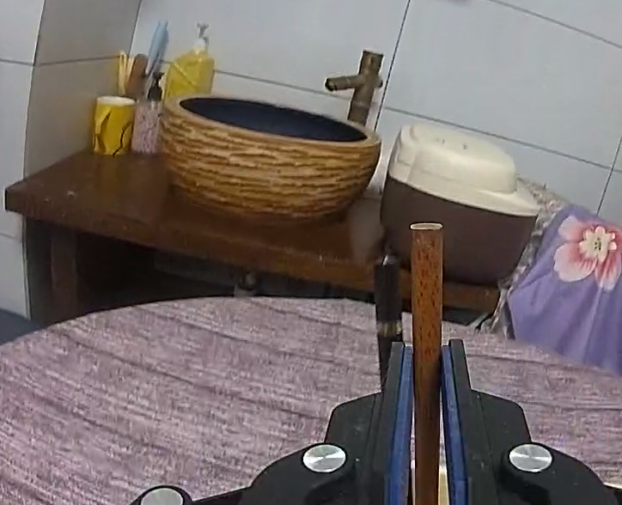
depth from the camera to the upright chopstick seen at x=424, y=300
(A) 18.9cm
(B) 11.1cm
(B) 11.1cm
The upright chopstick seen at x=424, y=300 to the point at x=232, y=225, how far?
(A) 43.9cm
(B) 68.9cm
(B) 68.9cm
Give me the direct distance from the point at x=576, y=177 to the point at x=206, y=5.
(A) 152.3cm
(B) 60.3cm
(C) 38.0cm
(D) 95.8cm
(D) 95.8cm
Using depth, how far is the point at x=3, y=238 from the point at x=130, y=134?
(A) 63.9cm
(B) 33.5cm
(B) 33.5cm
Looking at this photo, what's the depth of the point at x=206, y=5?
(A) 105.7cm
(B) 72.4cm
(A) 105.7cm
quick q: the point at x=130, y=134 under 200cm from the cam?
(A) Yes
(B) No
(A) Yes
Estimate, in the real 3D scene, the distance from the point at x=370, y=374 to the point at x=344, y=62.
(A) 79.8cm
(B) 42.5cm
(A) 79.8cm
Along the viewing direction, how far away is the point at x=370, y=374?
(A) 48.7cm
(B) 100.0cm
(A) 48.7cm
